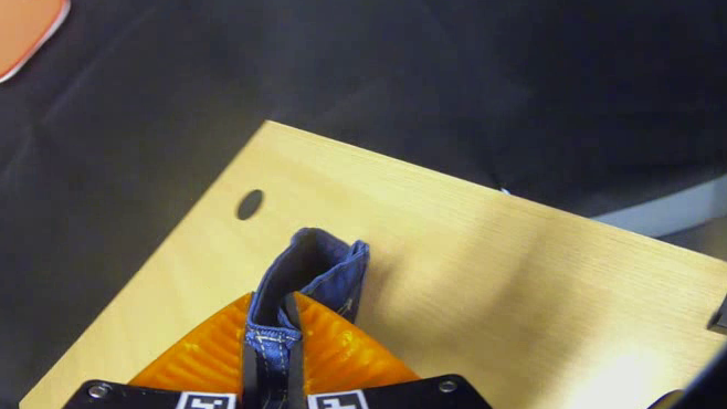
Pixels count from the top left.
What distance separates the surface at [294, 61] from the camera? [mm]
555 mm from the camera.
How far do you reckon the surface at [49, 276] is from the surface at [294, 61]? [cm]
61.6 cm or so.
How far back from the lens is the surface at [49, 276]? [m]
It's 0.417 m away.
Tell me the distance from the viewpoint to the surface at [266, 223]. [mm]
I'd say 449 mm.
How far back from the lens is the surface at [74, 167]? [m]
Its depth is about 0.383 m.
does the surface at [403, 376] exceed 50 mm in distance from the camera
Yes.
